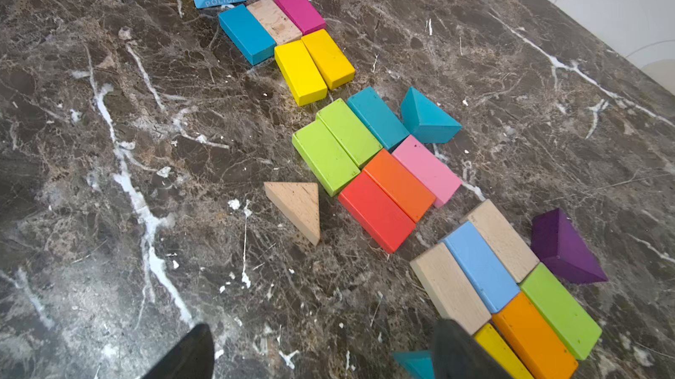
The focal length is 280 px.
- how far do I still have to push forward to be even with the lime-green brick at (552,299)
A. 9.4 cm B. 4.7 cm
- A
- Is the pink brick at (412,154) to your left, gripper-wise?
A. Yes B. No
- B
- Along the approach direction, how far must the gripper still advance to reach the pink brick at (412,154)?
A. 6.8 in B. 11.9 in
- A
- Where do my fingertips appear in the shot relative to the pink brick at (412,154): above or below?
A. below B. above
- A
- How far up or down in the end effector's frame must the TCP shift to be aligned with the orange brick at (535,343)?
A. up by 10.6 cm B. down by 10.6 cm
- B
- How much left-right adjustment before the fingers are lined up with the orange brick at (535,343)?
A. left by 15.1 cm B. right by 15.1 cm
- B
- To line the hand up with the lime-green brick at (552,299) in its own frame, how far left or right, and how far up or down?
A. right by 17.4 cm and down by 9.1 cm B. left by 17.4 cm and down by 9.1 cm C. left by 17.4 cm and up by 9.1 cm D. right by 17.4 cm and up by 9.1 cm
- A
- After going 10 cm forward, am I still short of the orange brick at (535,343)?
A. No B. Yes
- A
